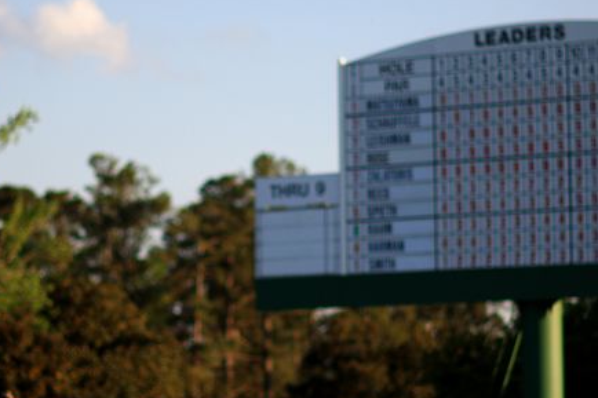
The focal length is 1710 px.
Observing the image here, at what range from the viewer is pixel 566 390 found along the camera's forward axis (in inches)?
1901

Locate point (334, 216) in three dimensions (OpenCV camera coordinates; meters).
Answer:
(0.69, 0.36, 33.88)

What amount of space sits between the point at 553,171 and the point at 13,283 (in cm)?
4590

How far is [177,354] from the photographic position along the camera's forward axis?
7055cm

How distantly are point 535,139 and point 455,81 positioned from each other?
1.93 meters

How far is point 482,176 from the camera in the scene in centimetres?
3308

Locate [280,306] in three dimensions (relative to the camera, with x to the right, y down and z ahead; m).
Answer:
(-0.37, 2.15, 34.12)

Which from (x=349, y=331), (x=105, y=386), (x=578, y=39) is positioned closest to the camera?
(x=578, y=39)

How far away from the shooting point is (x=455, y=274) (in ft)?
109

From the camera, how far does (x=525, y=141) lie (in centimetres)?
3284

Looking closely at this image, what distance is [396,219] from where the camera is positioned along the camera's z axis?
1323 inches

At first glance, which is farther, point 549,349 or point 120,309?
point 120,309

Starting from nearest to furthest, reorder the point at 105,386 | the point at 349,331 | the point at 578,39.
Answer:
the point at 578,39
the point at 105,386
the point at 349,331

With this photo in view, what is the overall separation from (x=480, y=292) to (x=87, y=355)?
34004mm

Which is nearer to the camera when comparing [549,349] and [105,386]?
[549,349]

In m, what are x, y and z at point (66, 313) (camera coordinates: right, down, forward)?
(-9.23, 4.55, 67.66)

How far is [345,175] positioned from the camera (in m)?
33.8

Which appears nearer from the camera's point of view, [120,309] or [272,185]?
[272,185]

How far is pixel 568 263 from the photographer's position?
32613mm

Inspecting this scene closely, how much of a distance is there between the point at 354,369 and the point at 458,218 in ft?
151

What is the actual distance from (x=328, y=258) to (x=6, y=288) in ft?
140

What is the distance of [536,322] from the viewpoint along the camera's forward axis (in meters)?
34.0

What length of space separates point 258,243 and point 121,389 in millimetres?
30600
